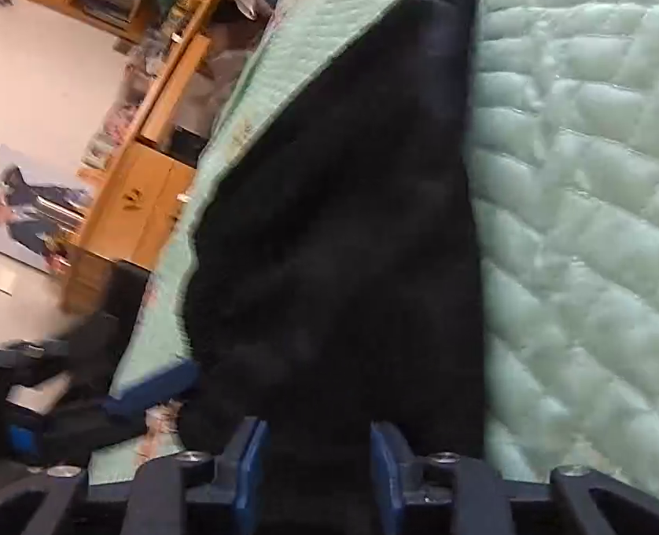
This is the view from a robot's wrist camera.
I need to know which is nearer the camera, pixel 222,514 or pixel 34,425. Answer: Pixel 222,514
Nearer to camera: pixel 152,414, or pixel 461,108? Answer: Pixel 461,108
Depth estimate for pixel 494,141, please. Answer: 210 millimeters
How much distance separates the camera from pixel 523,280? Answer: 163 millimeters
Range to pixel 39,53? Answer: 2409 millimeters
